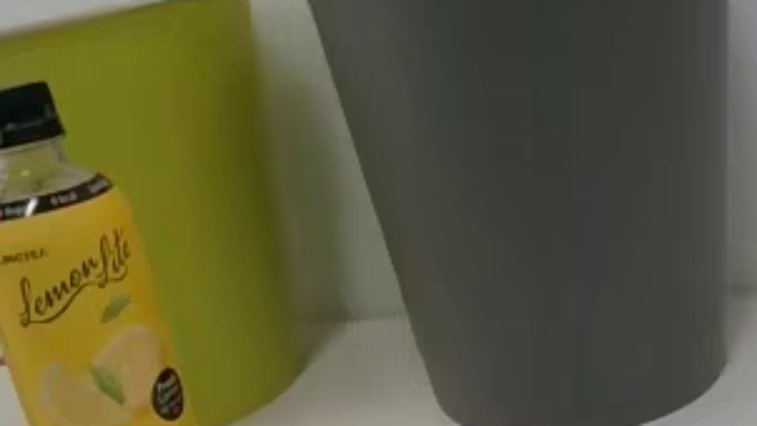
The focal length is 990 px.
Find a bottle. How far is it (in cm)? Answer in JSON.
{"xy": [63, 276], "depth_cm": 35.6}
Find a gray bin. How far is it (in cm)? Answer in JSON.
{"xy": [545, 164], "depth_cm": 41.5}
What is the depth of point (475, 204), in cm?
43.0
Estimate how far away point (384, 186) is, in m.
0.460
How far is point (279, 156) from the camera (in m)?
0.644
